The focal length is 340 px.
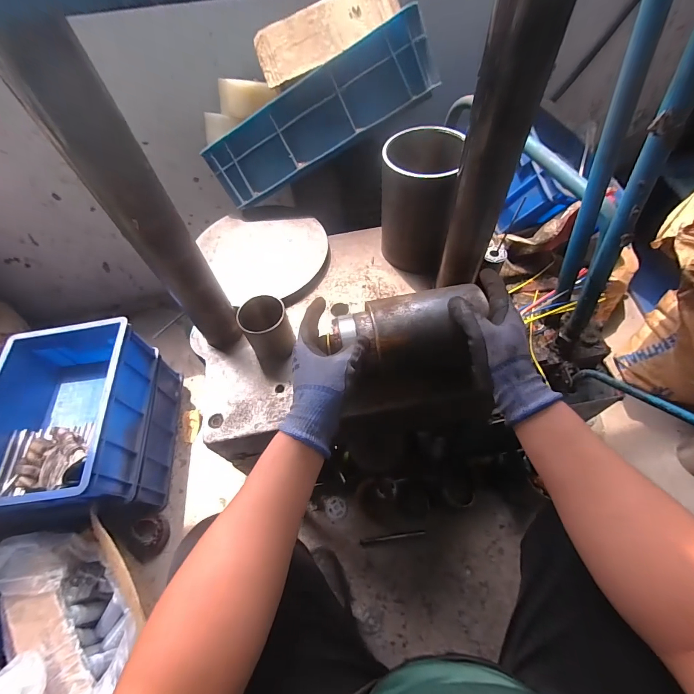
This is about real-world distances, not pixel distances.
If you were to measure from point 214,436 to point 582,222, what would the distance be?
24.27 inches

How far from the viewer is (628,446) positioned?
860 mm

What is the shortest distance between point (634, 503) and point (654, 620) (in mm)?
92

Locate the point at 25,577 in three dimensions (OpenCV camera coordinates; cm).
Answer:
(-65.0, 46.6, 69.0)

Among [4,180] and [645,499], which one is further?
[4,180]

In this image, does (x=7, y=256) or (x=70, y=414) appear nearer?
(x=70, y=414)

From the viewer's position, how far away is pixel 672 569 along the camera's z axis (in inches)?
11.05

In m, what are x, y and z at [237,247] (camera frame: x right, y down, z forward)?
(-0.213, -0.194, 0.666)

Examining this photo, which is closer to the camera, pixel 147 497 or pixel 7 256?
pixel 147 497

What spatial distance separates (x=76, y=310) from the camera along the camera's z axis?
1.18 metres

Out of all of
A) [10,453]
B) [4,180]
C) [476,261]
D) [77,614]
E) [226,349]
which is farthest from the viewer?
[4,180]

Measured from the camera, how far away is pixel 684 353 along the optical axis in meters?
0.74

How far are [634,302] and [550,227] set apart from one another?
26.63 inches

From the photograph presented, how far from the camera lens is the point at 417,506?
802 millimetres

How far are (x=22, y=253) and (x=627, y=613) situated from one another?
58.66 inches

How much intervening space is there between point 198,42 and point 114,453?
2.891ft

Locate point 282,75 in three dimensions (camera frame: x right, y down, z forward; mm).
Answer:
(-111, -464, 584)

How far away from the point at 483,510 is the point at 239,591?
2.176ft

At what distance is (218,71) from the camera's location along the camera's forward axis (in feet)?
2.48

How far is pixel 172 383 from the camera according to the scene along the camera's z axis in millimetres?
1020

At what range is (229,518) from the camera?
1.077 ft

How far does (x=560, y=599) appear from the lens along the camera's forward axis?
15.10 inches

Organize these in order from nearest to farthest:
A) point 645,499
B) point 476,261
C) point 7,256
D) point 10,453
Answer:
point 645,499 < point 476,261 < point 10,453 < point 7,256
